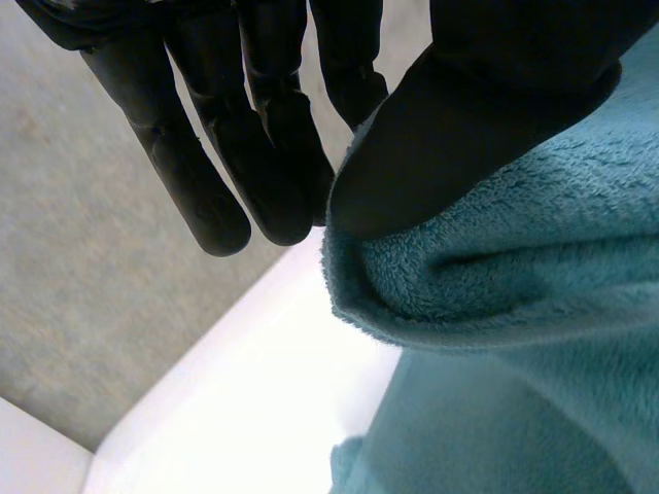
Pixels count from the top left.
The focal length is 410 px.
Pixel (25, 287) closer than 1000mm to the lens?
yes

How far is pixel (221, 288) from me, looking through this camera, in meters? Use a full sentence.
Pixel (221, 288) appears at a camera distance of 0.703m.

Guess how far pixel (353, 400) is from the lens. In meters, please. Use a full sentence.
The distance between the lens and pixel (353, 400) is 0.307m.

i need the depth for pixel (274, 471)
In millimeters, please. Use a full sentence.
Pixel (274, 471) sits 309mm from the camera.

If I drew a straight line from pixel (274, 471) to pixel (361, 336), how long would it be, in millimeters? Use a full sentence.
distance from pixel (274, 471) to pixel (361, 336) is roughly 130mm

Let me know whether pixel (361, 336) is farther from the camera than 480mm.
no

